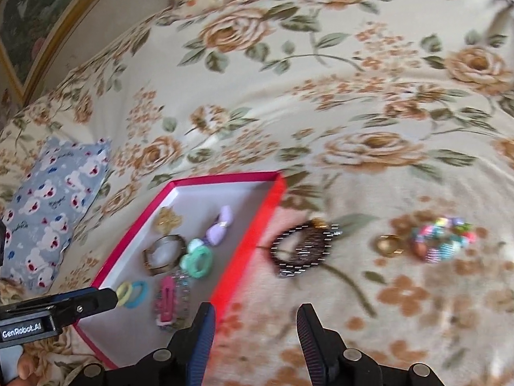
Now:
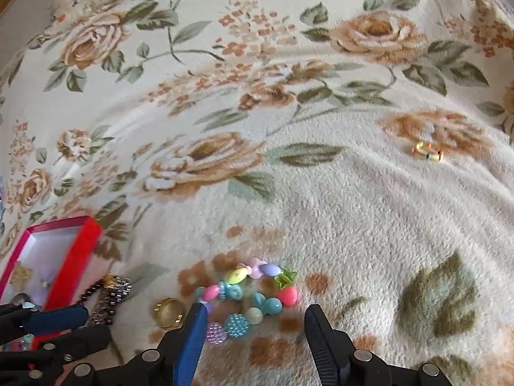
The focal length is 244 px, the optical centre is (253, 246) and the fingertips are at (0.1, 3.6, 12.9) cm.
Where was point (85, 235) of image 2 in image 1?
[277, 188]
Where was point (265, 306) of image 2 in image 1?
[460, 241]
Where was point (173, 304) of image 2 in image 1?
[391, 240]
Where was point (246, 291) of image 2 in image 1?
[445, 233]
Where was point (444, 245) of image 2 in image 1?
out of view
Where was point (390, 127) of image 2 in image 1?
[498, 148]
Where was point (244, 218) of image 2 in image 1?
[429, 192]
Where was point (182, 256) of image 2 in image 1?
[389, 210]
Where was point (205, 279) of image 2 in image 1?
[412, 225]
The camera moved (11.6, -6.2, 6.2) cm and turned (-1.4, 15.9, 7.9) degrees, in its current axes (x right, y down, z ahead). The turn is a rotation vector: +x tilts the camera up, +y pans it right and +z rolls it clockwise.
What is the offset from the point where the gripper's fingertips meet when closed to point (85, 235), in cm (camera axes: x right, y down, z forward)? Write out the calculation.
Match in image 1: (277, 188)
Lens distortion: too large to triangulate
Depth ≈ 21.1 cm
Right of the camera ≈ -17.5 cm
Down from the camera ≈ -1.2 cm
From the fingertips = (right, down, depth) - fingertips = (-17.5, -1.2, 21.1) - (0.1, 3.6, 12.9) = (-17.6, -4.8, 8.2) cm
Would closing now pinch that exact spot? no
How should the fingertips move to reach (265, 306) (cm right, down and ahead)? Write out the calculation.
Match in image 1: (460, 241)
Lens distortion: too large to triangulate
Depth ≈ 12.9 cm
Right of the camera = (x - centre x) × depth / focal length = (265 - 253) × 12.9 / 244 = 0.6 cm
Down from the camera = (y - centre y) × depth / focal length = (306 - 246) × 12.9 / 244 = 3.2 cm
From the fingertips = (right, down, depth) - fingertips = (0.6, 3.2, 12.9) - (0.1, 3.6, 12.9) = (0.5, -0.4, 0.0) cm
Would closing now pinch that exact spot? yes
